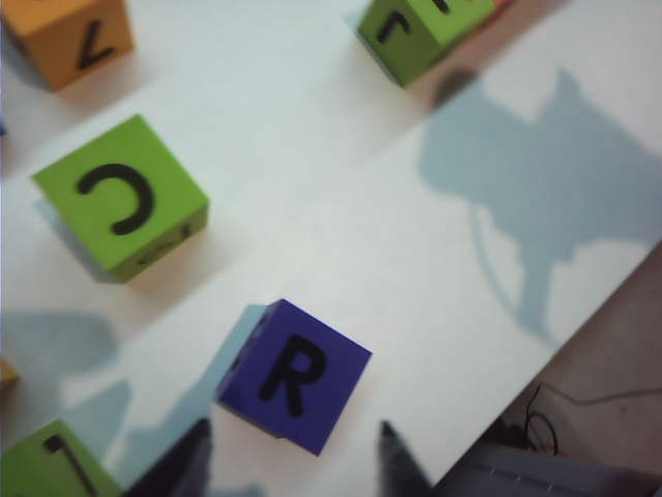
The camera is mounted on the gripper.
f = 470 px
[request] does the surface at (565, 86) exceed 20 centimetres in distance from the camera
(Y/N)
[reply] Y.
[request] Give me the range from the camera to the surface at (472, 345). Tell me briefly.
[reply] About 29 centimetres.
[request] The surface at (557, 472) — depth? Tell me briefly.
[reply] Depth: 68 centimetres.
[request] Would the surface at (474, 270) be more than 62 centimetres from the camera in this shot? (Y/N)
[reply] N.
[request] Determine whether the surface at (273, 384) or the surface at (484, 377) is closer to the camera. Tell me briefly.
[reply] the surface at (273, 384)
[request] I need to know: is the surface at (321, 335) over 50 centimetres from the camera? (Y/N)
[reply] N.
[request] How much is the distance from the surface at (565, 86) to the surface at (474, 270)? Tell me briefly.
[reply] Around 16 centimetres.
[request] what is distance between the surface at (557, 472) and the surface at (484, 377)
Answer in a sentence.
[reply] They're about 51 centimetres apart.
